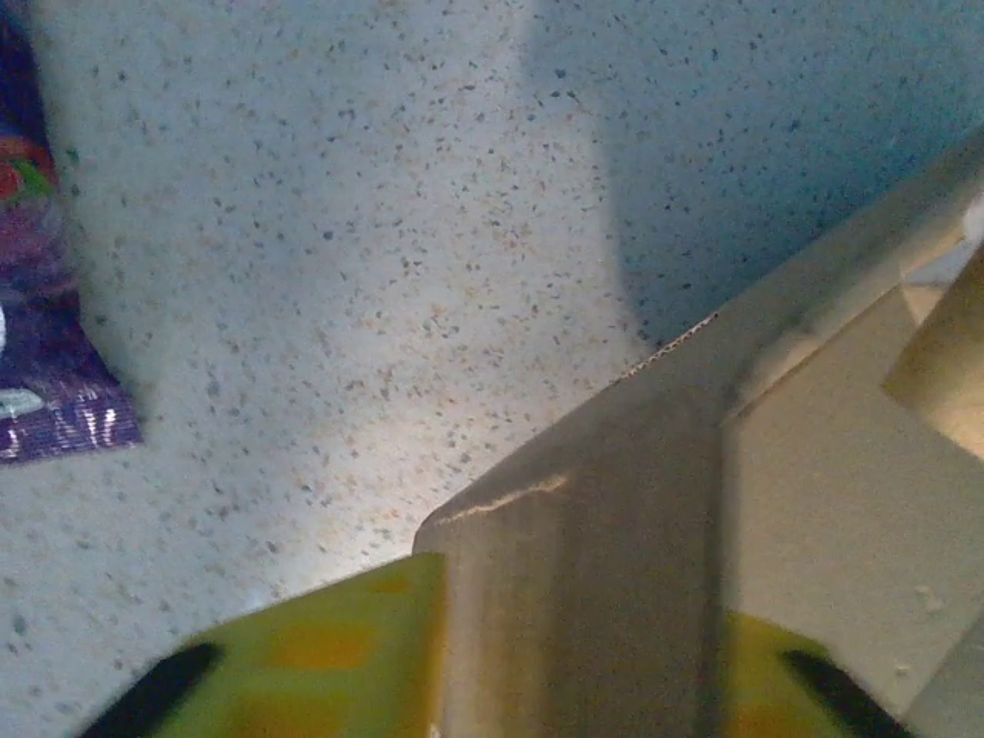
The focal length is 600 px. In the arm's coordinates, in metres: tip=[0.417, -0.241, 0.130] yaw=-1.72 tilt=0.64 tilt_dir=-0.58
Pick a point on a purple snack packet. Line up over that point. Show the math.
Purple snack packet: pixel (46, 340)
Spot straight below the gripper: (401, 502)
Offset right in the picture ≈ -0.100 m
Offset up in the picture ≈ 0.048 m
Picture right, in the arm's axes = (cos(yaw), sin(yaw)) = (cos(-1.72), sin(-1.72)) = (-0.149, -0.989)
Picture up, in the arm's axes = (-sin(yaw), cos(yaw)) = (0.989, -0.149)
Move = offset right · picture right + offset up · picture up = -0.100 · (-0.149, -0.989) + 0.048 · (0.989, -0.149) = (0.062, 0.092) m
Goal = tip + move = (0.417, -0.241) + (0.062, 0.092) = (0.479, -0.149) m
Distance to move = √(0.062² + 0.092²) = 0.111 m
Lined up already (within 0.02 m)? 0.111 ≥ 0.02, so no
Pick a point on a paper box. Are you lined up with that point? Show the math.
Paper box: pixel (831, 509)
Spot straight below the gripper: (401, 502)
Offset right in the picture ≈ 0.176 m
Offset up in the picture ≈ -0.009 m
Picture right, in the arm's axes = (cos(yaw), sin(yaw)) = (cos(-1.72), sin(-1.72)) = (-0.149, -0.989)
Picture up, in the arm's axes = (-sin(yaw), cos(yaw)) = (0.989, -0.149)
Move = offset right · picture right + offset up · picture up = 0.176 · (-0.149, -0.989) + (-0.009) · (0.989, -0.149) = (-0.035, -0.173) m
Goal = tip + move = (0.417, -0.241) + (-0.035, -0.173) = (0.382, -0.414) m
Distance to move = √((-0.035)² + (-0.173)²) = 0.177 m
Lined up (within 0.02 m)? 0.177 ≥ 0.02, so no
